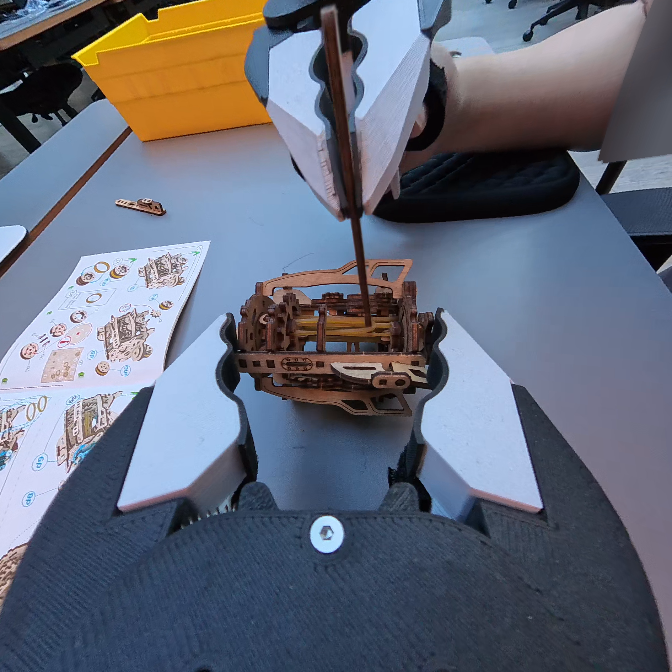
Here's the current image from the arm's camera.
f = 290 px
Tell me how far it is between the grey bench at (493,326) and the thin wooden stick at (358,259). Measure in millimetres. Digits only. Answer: 129
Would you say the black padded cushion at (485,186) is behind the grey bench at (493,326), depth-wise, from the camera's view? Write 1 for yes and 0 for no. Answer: 1
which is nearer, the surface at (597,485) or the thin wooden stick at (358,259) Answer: surface at (597,485)
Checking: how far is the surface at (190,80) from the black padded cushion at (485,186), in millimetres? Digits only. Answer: 394
